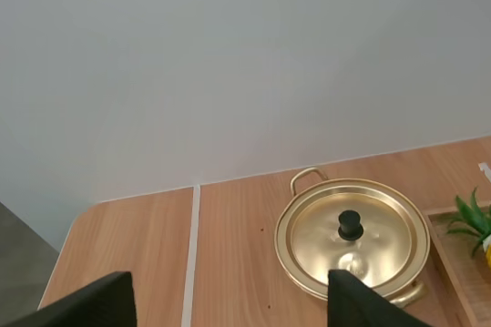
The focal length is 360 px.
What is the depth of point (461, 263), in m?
0.42
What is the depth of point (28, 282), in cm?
145.9
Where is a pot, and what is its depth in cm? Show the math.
Location: (353, 239)
Edge pixels: (275, 229), (429, 244)
Size in the image = √((429 - 275)² + (244 - 229)²) = 155 px
Actual size ≈ 17.0 cm
Distance = focal length · actual size / size in the image = 360 · 17.0 / 155 = 39.5 cm
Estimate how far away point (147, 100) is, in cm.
48.6
